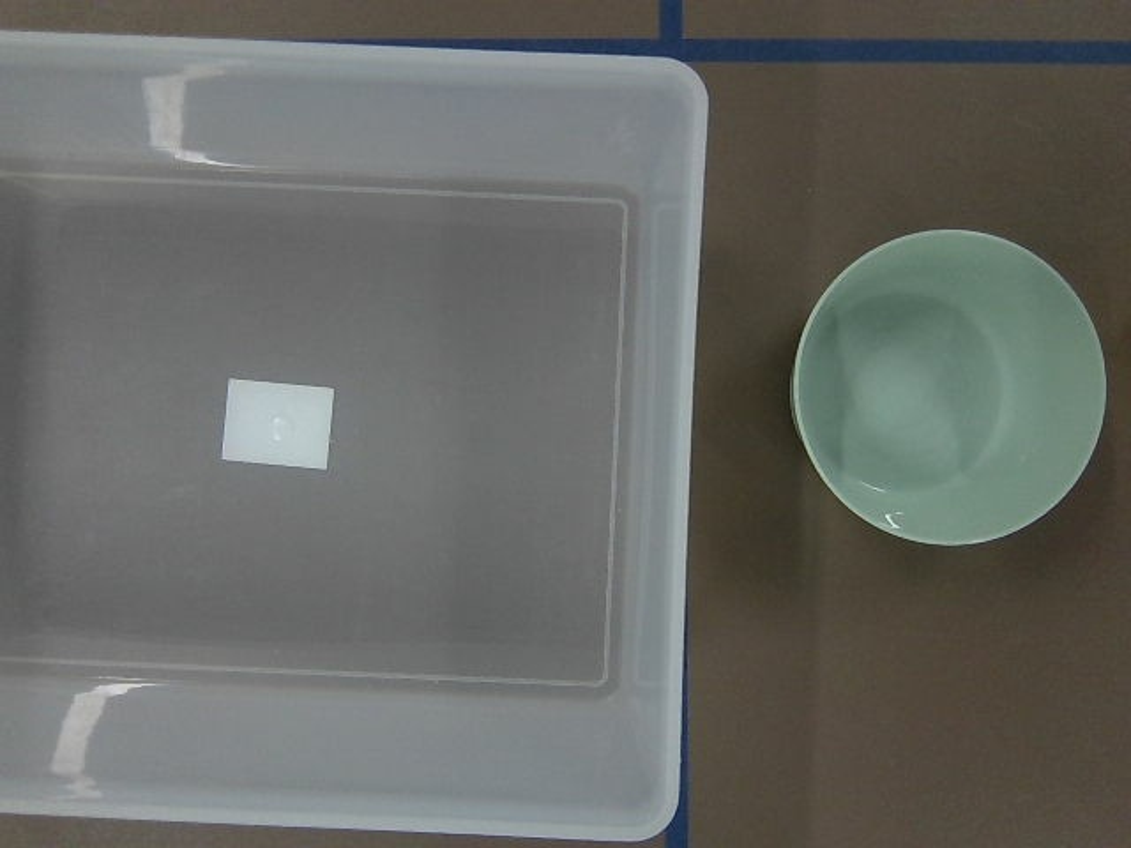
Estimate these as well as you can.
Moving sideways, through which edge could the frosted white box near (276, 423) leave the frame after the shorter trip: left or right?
Left.
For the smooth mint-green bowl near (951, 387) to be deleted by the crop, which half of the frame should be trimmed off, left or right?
Right.
